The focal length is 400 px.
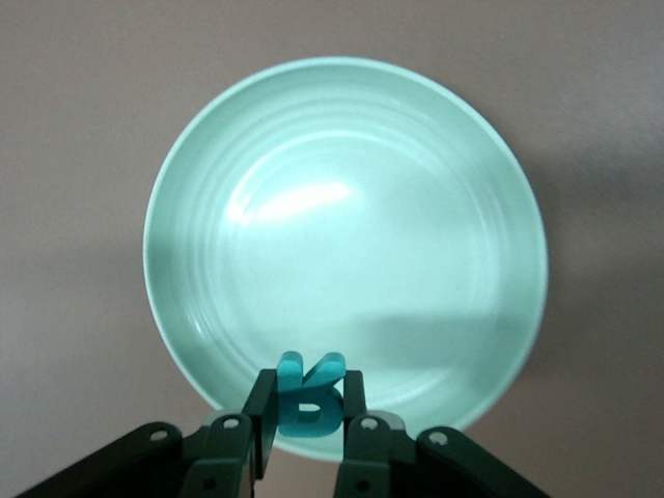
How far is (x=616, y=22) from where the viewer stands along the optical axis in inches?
7.01

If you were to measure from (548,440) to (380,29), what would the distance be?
23.1 cm

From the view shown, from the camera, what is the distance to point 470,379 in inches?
7.84

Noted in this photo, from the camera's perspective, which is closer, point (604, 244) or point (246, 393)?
point (604, 244)

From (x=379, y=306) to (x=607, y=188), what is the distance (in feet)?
0.407

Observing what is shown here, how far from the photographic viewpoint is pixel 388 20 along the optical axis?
0.196 m

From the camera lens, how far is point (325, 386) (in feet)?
0.475

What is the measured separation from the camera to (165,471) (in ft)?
0.346

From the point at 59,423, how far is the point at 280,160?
0.247 meters

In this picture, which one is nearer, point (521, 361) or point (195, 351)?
point (521, 361)

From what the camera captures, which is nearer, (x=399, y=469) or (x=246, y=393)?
(x=399, y=469)

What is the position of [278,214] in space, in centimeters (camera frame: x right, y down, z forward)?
(-3.1, -2.1, 21.8)

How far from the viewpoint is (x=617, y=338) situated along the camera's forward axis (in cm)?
19.9

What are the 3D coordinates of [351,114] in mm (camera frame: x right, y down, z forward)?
(8, -68, 196)

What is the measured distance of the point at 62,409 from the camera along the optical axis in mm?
279

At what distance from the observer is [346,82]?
18.6cm

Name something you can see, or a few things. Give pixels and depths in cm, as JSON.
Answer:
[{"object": "teal letter", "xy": [308, 398], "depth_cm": 14.5}]
